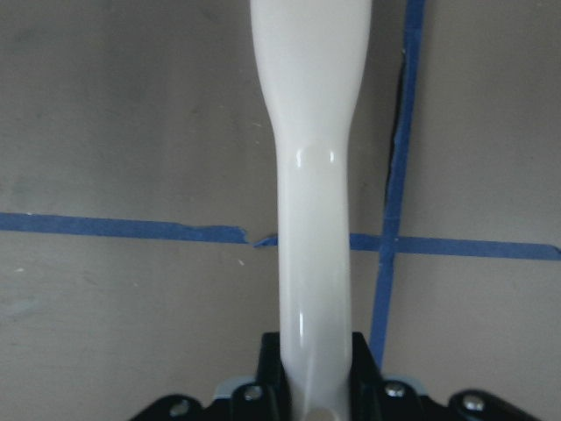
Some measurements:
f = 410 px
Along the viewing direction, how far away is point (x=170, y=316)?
Looks like 0.237 metres.
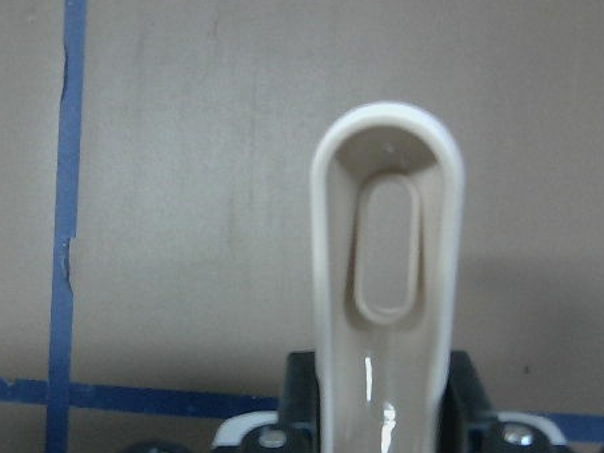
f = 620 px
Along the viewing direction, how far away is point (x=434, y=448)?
Looks like 0.141 metres.
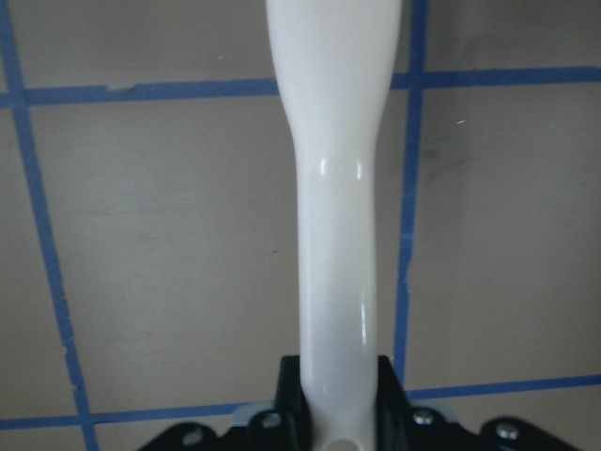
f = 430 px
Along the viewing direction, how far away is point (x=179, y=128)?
Looks like 0.275 metres.
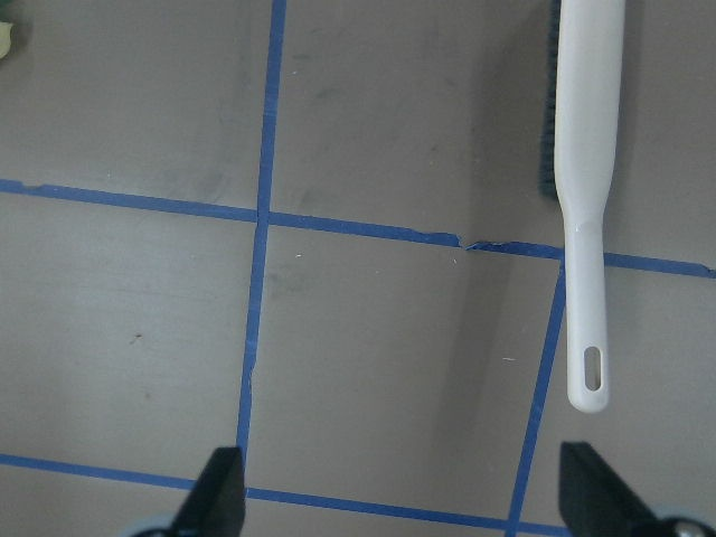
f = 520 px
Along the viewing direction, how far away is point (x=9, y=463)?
Looks like 0.454 metres.
